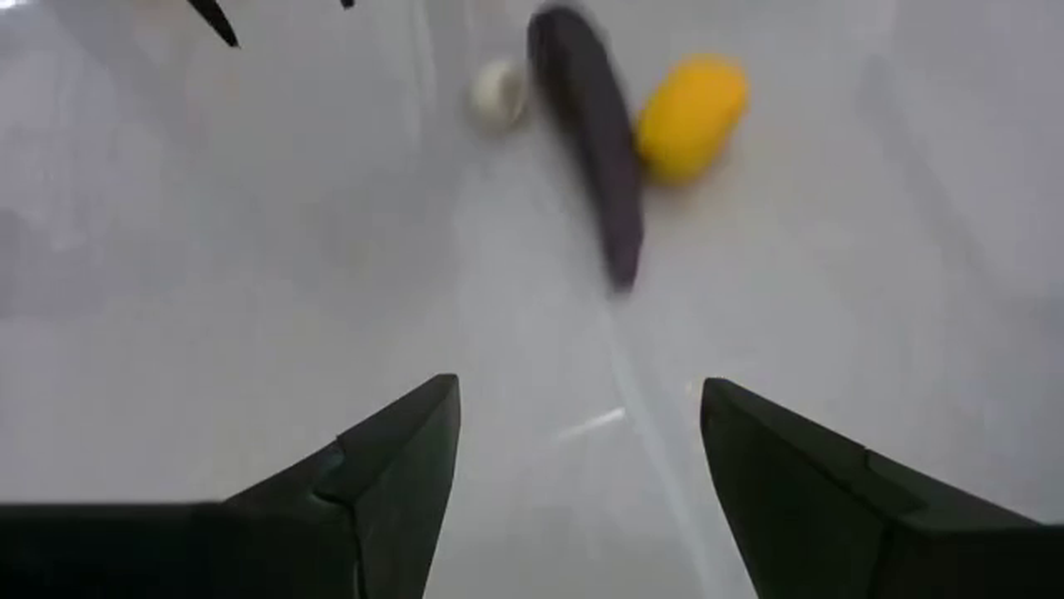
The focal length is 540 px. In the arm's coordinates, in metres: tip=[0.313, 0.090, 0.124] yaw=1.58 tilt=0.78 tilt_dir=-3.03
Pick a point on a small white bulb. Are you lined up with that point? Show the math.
Small white bulb: at (501, 84)
Spot straight below the gripper: (592, 471)
Gap right in the image ≈ -0.038 m
Gap up in the image ≈ 0.191 m
Image right, in the arm's axes = (cos(yaw), sin(yaw)) = (cos(1.58), sin(1.58)) = (-0.009, 1.000)
Image up, in the arm's axes = (-sin(yaw), cos(yaw)) = (-1.000, -0.009)
Move = gap right × image right + gap up × image up = -0.038 × (-0.009, 1.000) + 0.191 × (-1.000, -0.009) = (-0.191, -0.040) m
Target = tip + move = (0.313, 0.090) + (-0.191, -0.040) = (0.122, 0.050) m
Length of the move = √((-0.191)² + (-0.040)²) = 0.195 m
Lined up (within 0.02 m)? 0.195 ≥ 0.02, so no
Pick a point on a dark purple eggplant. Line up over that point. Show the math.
Dark purple eggplant: at (567, 50)
Spot straight below the gripper: (592, 471)
Gap right in the image ≈ -0.002 m
Gap up in the image ≈ 0.202 m
Image right, in the arm's axes = (cos(yaw), sin(yaw)) = (cos(1.58), sin(1.58)) = (-0.009, 1.000)
Image up, in the arm's axes = (-sin(yaw), cos(yaw)) = (-1.000, -0.009)
Move = gap right × image right + gap up × image up = -0.002 × (-0.009, 1.000) + 0.202 × (-1.000, -0.009) = (-0.202, -0.004) m
Target = tip + move = (0.313, 0.090) + (-0.202, -0.004) = (0.111, 0.086) m
Length of the move = √((-0.202)² + (-0.004)²) = 0.202 m
Lined up already (within 0.02 m)? 0.202 ≥ 0.02, so no
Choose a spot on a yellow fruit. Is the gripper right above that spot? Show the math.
Yellow fruit: at (695, 107)
Spot straight below the gripper: (592, 471)
Gap right in the image ≈ 0.056 m
Gap up in the image ≈ 0.159 m
Image right, in the arm's axes = (cos(yaw), sin(yaw)) = (cos(1.58), sin(1.58)) = (-0.009, 1.000)
Image up, in the arm's axes = (-sin(yaw), cos(yaw)) = (-1.000, -0.009)
Move = gap right × image right + gap up × image up = 0.056 × (-0.009, 1.000) + 0.159 × (-1.000, -0.009) = (-0.160, 0.055) m
Target = tip + move = (0.313, 0.090) + (-0.160, 0.055) = (0.153, 0.145) m
Length of the move = √((-0.160)² + 0.055²) = 0.169 m
Lined up (within 0.02 m)? 0.169 ≥ 0.02, so no
